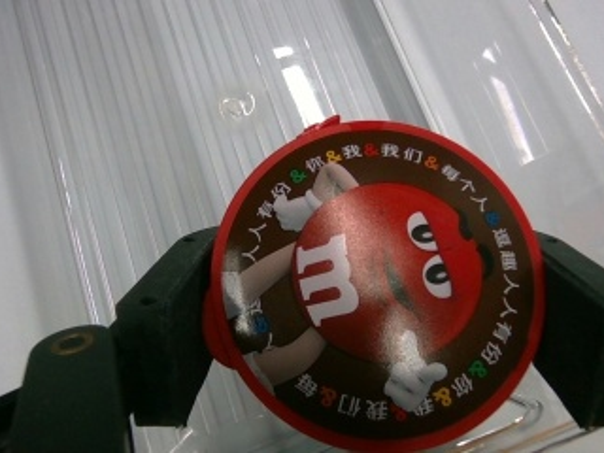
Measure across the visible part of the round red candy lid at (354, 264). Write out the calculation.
True size ≈ 5.9 cm
Opposite edges: (256, 169), (499, 404)
Apparent size = √((499 − 256)² + (404 − 169)²) = 338 px
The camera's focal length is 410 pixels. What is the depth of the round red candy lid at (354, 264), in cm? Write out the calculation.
Distance = focal length × true size / apparent size = 410 × 5.9 / 338 = 7.2 cm
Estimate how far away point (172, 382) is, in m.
0.067
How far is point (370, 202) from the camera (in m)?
0.073
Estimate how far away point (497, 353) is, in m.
0.071
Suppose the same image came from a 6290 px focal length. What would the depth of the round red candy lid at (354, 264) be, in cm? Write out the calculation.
Distance = focal length × true size / apparent size = 6290 × 5.9 / 338 = 109.8 cm
